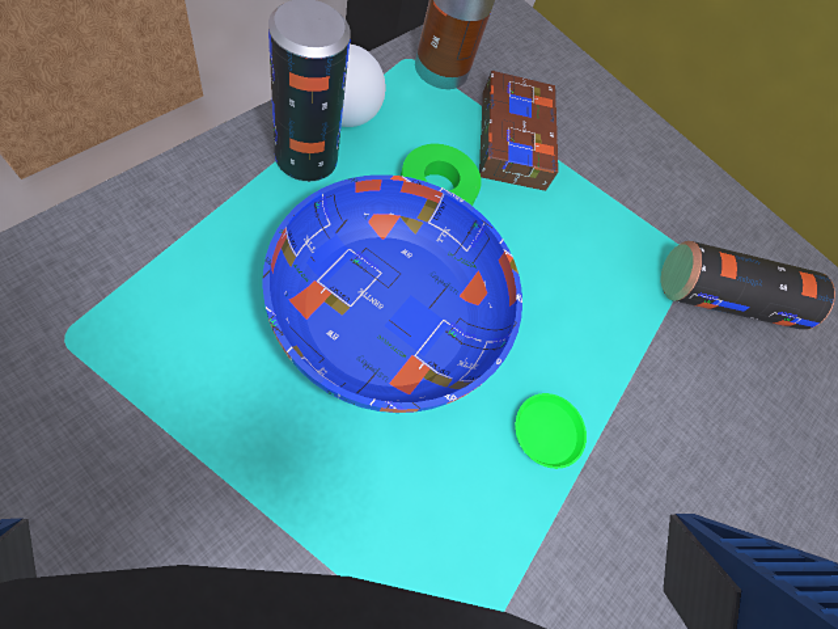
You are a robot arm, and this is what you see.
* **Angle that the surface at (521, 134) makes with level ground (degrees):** 0
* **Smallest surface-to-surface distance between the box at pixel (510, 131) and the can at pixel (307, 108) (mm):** 130
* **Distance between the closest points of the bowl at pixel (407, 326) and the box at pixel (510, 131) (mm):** 77
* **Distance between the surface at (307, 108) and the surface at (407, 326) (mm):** 173
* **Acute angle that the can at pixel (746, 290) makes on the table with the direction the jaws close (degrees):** 8
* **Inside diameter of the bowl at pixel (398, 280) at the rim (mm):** 175
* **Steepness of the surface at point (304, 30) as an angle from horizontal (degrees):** 0
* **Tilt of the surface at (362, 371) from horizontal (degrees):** 0
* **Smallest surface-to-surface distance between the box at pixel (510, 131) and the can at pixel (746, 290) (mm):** 122
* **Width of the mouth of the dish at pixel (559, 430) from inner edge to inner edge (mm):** 53
